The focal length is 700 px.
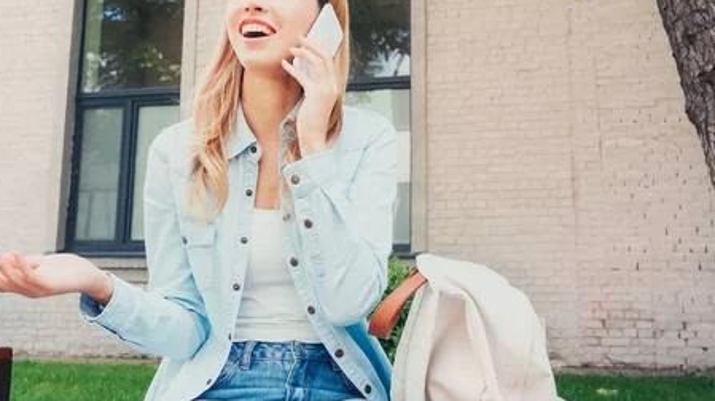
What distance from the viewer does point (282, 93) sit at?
6.21ft

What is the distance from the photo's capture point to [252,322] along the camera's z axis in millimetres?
1724

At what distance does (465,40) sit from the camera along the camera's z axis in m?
6.82

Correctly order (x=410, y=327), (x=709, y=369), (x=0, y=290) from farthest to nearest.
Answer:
(x=709, y=369), (x=410, y=327), (x=0, y=290)

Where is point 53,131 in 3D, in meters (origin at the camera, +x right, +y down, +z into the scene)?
(-3.35, -0.76, 7.61)

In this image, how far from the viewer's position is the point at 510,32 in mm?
6740

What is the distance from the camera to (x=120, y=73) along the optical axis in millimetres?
7960

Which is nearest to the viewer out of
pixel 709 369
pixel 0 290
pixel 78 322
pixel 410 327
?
pixel 0 290

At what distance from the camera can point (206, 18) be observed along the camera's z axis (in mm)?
7414

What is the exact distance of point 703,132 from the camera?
3.57 m

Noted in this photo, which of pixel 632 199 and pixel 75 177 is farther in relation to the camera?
pixel 75 177

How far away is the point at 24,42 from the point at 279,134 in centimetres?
711

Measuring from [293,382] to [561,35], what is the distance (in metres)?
5.78

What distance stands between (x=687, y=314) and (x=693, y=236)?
70 cm

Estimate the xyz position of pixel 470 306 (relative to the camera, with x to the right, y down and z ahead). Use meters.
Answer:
(0.24, 0.22, 1.49)

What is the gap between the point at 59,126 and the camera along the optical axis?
7597 mm

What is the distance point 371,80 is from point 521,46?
1557mm

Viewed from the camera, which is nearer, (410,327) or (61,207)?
(410,327)

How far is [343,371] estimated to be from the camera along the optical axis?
5.46ft

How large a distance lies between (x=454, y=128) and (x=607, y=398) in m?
2.89

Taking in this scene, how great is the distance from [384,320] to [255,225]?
1.56 feet

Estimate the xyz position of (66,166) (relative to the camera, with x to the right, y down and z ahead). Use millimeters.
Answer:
(-3210, -378, 7622)
